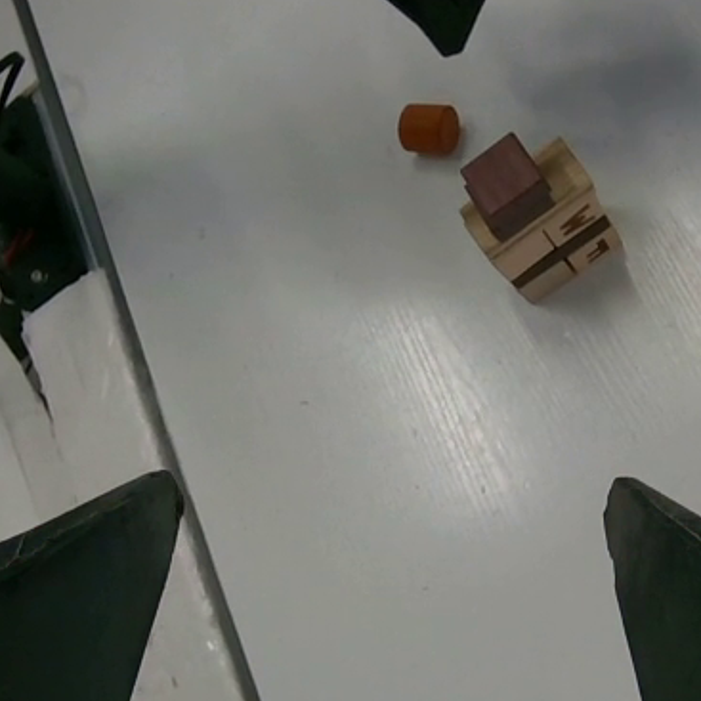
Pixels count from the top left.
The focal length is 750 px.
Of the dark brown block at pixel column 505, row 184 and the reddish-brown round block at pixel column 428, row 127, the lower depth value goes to the dark brown block.
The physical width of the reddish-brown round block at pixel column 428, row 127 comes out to 4cm.
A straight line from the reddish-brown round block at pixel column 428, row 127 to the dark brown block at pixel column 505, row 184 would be 15cm long.
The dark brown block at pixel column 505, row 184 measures 3cm across.
